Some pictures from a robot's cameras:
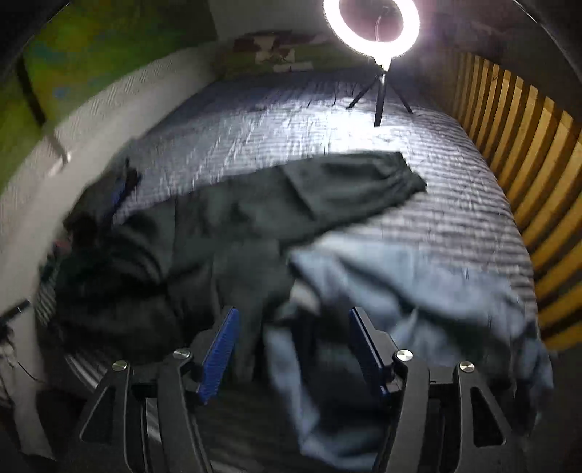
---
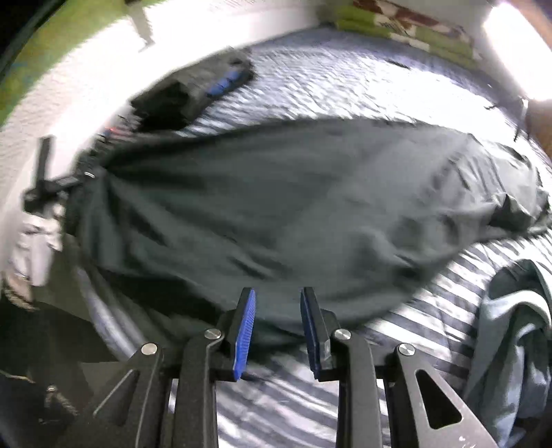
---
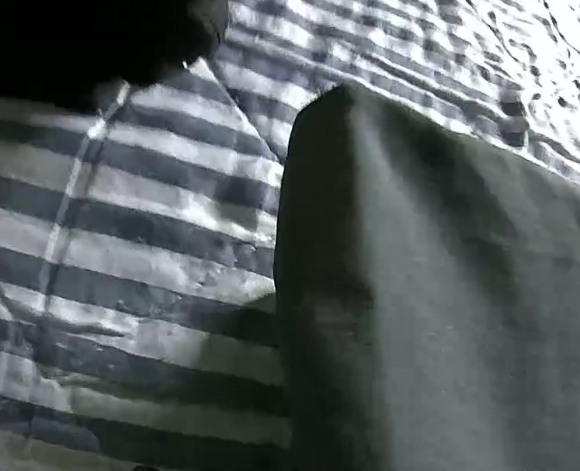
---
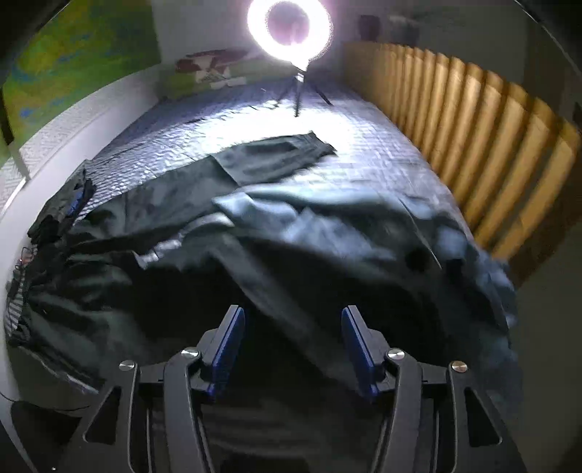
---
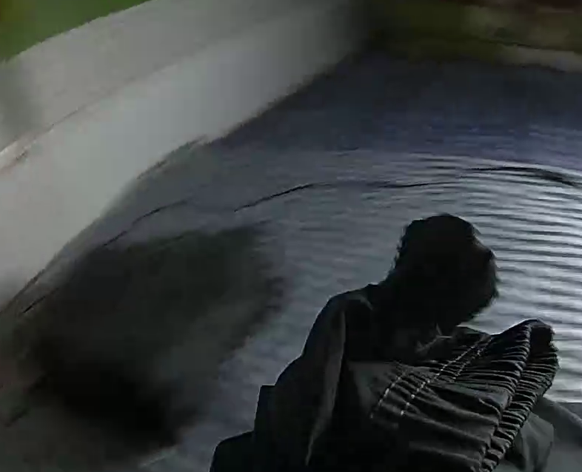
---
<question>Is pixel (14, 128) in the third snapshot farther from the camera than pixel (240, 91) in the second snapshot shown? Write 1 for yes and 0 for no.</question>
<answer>0</answer>
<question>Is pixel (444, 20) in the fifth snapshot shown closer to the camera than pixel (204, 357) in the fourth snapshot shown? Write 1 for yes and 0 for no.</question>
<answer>0</answer>
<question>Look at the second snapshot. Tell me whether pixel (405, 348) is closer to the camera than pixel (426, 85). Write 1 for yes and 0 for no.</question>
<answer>1</answer>
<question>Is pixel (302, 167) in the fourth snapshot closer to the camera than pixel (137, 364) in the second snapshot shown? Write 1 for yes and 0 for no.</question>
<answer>0</answer>
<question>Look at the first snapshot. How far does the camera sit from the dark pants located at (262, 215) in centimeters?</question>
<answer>35.9</answer>
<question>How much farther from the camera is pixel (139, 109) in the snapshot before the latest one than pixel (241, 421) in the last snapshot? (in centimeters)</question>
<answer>73.1</answer>
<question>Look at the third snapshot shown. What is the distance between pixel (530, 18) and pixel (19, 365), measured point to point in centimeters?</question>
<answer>39.4</answer>
